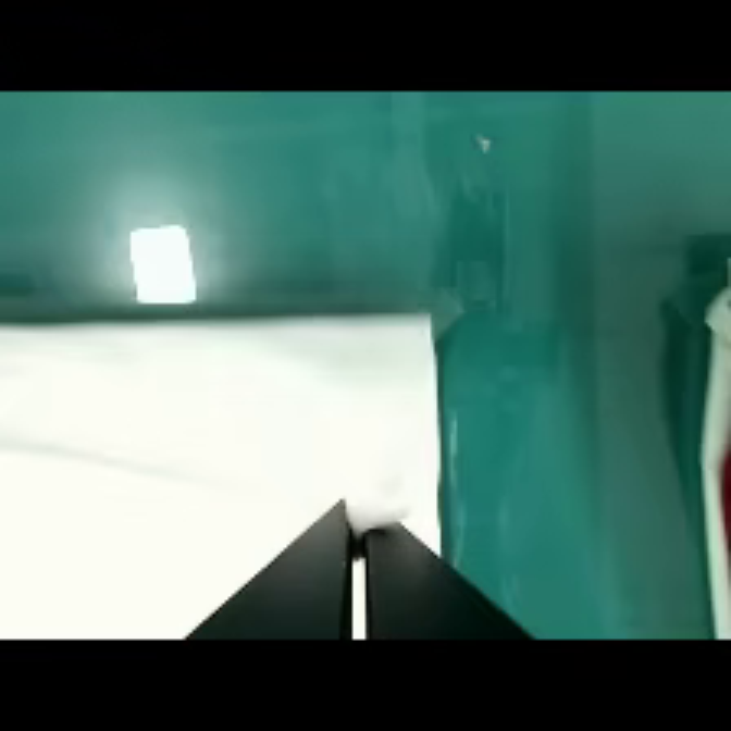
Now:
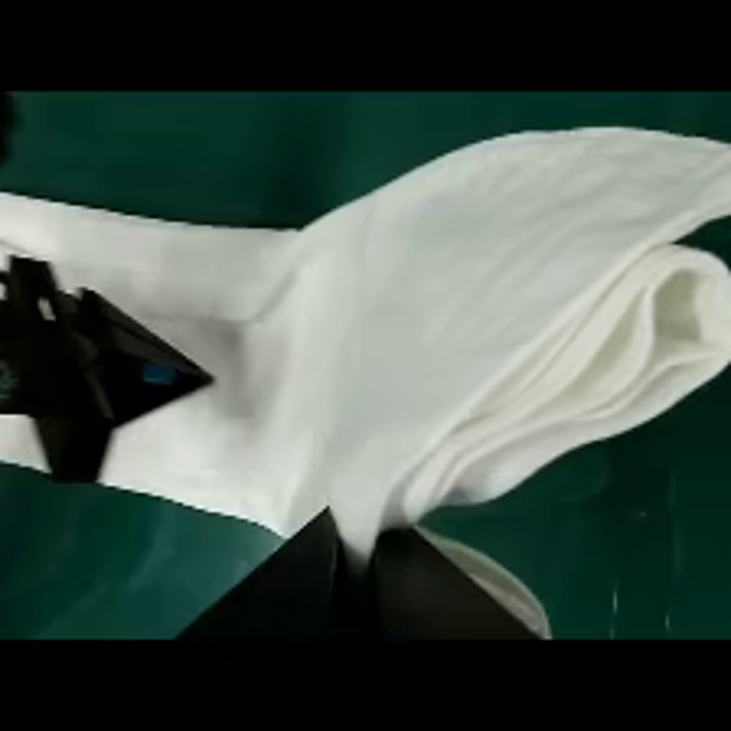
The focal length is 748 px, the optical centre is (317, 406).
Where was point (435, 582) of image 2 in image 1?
on the gripper
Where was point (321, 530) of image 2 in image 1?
on the gripper
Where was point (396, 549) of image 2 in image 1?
on the gripper
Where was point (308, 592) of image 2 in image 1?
on the gripper
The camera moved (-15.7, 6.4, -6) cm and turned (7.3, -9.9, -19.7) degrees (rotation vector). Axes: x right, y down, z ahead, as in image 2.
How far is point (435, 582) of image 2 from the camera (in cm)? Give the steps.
In image 1: it moves with the camera, so can't triangulate
Estimated depth ≈ 12.2 cm
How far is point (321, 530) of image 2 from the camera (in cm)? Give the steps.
In image 1: it moves with the camera, so can't triangulate
Estimated depth ≈ 14.9 cm
